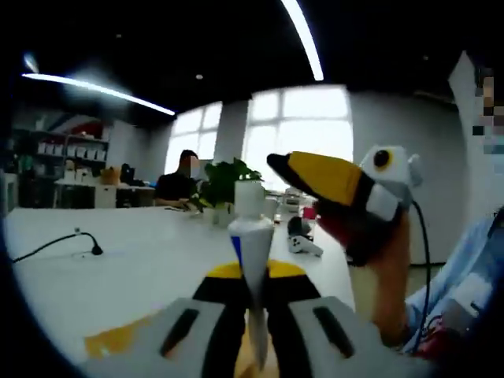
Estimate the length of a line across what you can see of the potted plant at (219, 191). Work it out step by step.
Physical span ~ 31.7 cm
Edges: (206, 210), (242, 161)
Span in pixels = sqrt((242 - 206)**2 + (210 - 161)**2) = 61 px
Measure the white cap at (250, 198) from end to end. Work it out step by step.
Physical span ~ 1.9 cm
Edges: (250, 180), (250, 216)
Span in pixels = 216 - 180 = 36 px
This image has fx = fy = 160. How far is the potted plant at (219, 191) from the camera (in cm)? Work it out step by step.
Distance from the camera = focal length * physical span / span in pixels = 160 * 31.7 / 61 = 83.1 cm
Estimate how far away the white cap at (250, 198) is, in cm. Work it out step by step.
Distance from the camera = focal length * physical span / span in pixels = 160 * 1.9 / 36 = 8.4 cm
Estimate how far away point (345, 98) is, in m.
2.062
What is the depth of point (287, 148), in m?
2.489
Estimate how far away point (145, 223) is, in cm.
63.2
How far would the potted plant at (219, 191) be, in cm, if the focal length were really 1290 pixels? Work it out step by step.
Distance from the camera = focal length * physical span / span in pixels = 1290 * 31.7 / 61 = 670.4 cm
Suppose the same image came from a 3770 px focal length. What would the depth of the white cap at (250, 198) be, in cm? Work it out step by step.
Distance from the camera = focal length * physical span / span in pixels = 3770 * 1.9 / 36 = 199.0 cm
